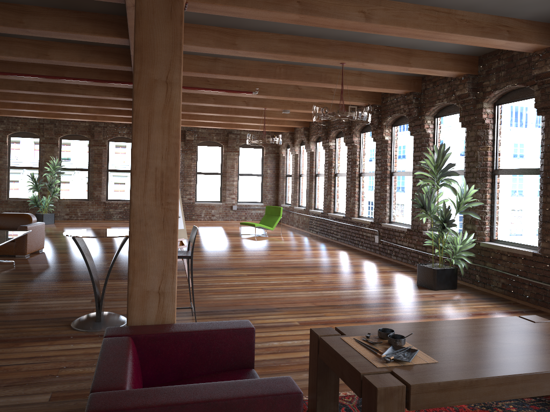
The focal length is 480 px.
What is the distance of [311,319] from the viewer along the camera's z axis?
16.8ft

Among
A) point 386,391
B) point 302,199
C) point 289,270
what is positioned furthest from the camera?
point 302,199

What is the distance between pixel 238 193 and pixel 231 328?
14286 millimetres

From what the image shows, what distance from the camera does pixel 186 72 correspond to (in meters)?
7.31

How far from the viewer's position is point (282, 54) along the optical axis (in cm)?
617

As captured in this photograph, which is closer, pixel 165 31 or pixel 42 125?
pixel 165 31

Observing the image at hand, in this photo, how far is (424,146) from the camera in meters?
8.36

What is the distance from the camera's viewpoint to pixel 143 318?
289cm

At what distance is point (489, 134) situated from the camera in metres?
6.87

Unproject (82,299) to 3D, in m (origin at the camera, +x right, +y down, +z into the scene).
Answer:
(-2.30, 1.39, 5.70)

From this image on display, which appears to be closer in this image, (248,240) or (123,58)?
(123,58)

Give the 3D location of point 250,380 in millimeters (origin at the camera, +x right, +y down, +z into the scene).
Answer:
(-108, 865, 2096)

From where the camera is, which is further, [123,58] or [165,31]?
[123,58]

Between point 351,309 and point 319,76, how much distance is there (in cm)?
398

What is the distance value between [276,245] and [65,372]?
25.1 feet

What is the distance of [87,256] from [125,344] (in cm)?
241

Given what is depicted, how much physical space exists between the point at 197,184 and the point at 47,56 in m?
10.1

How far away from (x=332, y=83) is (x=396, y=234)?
3213mm

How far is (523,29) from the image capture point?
5.38m

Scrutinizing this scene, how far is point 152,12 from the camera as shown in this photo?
2.88m

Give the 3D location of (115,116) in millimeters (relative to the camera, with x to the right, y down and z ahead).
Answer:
(-4268, -1822, 12752)

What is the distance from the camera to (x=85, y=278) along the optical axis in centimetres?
691

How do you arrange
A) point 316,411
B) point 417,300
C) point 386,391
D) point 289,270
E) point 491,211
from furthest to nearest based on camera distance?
point 289,270 → point 491,211 → point 417,300 → point 316,411 → point 386,391
